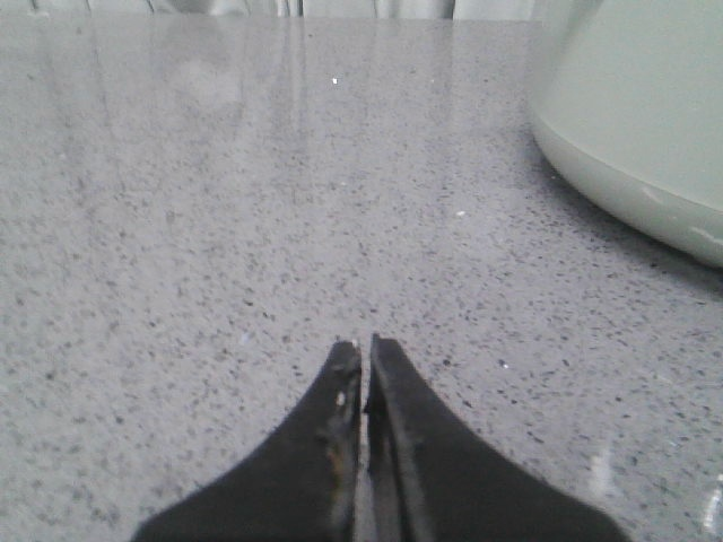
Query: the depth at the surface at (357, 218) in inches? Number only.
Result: 10.2
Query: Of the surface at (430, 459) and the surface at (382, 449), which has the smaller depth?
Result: surface at (430, 459)
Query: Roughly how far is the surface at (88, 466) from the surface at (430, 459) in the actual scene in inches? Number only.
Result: 4.8
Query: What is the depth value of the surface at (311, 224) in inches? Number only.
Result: 10.0
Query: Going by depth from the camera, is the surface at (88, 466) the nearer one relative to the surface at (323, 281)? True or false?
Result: true
